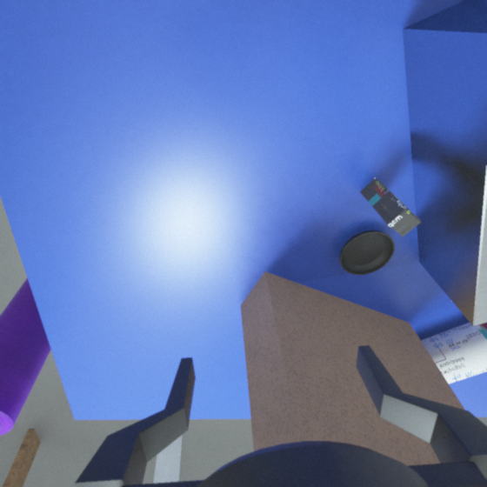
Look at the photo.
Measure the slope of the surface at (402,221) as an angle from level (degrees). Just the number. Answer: 1
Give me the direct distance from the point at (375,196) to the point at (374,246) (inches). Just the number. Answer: 2.7
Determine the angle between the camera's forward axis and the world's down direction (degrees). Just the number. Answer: 36
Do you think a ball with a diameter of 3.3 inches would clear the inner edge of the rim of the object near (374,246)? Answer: No
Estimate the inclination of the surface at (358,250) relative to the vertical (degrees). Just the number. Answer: 90
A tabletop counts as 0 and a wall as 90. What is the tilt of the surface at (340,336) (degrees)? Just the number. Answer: 90
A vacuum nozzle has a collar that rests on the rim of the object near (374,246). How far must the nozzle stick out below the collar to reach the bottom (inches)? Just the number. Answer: 0.3
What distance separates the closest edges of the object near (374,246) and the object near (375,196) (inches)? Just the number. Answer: 0.9
